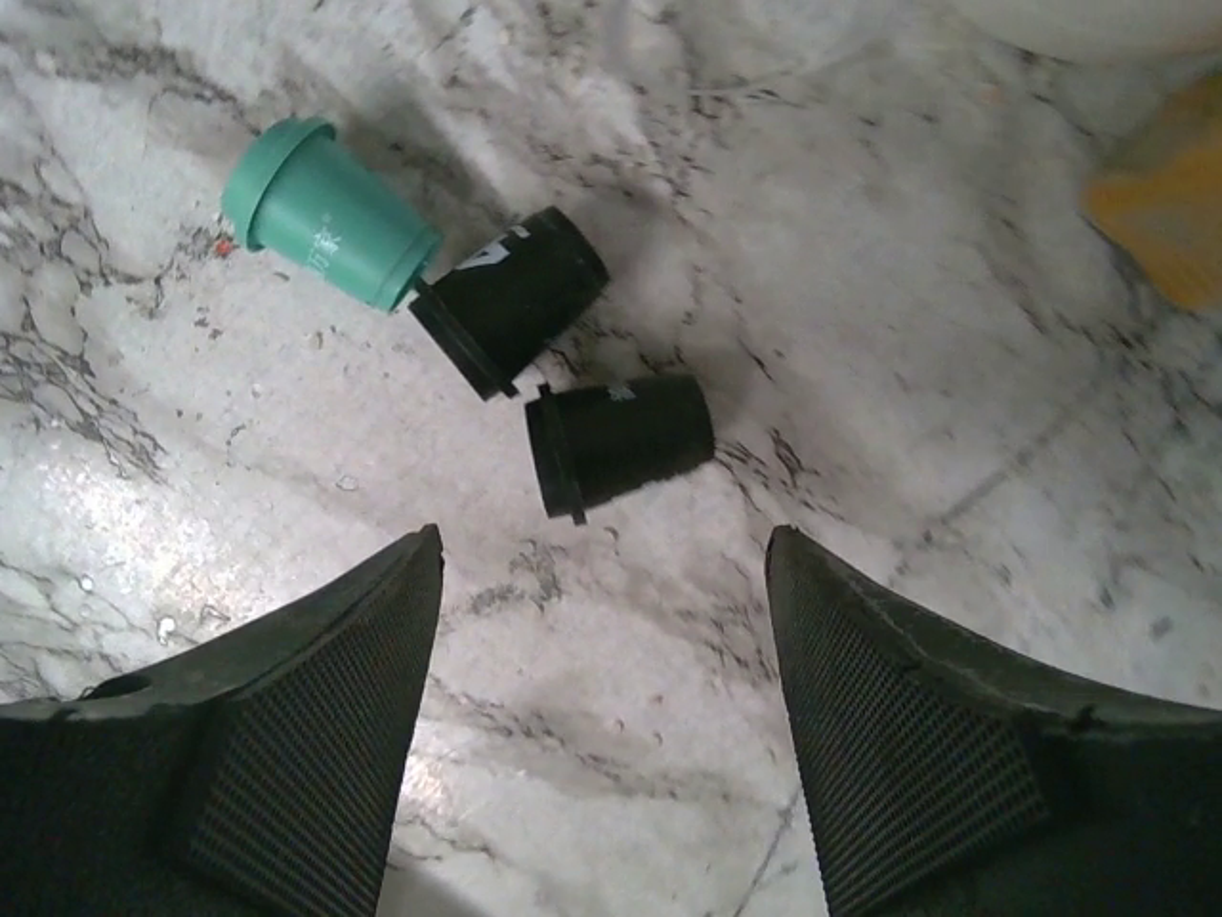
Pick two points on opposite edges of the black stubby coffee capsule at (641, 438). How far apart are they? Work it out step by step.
Physical size: about 4.2 cm
Edges: (536, 460), (710, 425)
Size in the image = sqrt((710 - 536)^2 + (460 - 425)^2) = 177 px
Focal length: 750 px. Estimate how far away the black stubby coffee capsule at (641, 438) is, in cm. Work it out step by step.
Distance from the camera = focal length * physical size / size in the image = 750 * 4.2 / 177 = 17.8 cm
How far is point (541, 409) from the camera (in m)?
0.173
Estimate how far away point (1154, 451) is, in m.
0.197
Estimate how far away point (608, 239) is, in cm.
19.5
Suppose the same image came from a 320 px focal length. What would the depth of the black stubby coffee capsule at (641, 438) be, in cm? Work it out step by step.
Distance from the camera = focal length * physical size / size in the image = 320 * 4.2 / 177 = 7.6 cm
